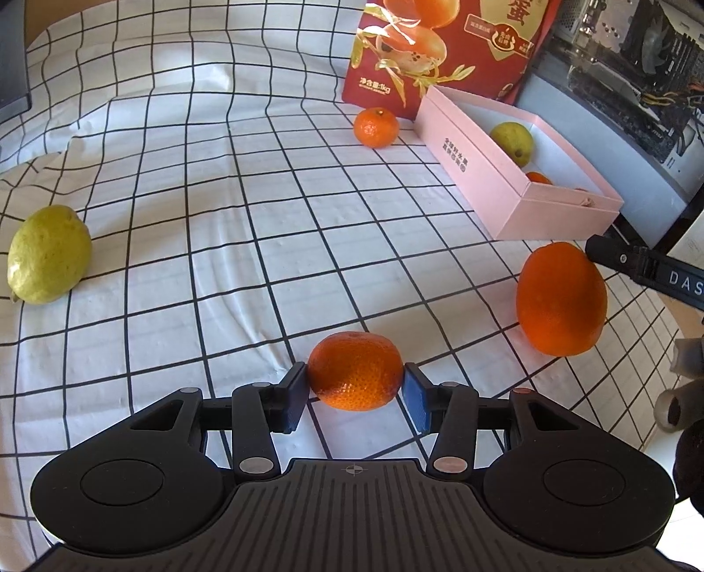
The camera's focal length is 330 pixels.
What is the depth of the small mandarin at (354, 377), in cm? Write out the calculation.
Physical size ≈ 3.3 cm
Edge pixels: (353, 411), (356, 332)
Size in pixels = √((356 − 353)² + (411 − 332)²) = 79 px
Distance = focal length × physical size / size in pixels = 330 × 3.3 / 79 = 13.8 cm
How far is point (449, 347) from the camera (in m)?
0.201
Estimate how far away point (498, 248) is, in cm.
27.1
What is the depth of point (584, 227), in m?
0.299
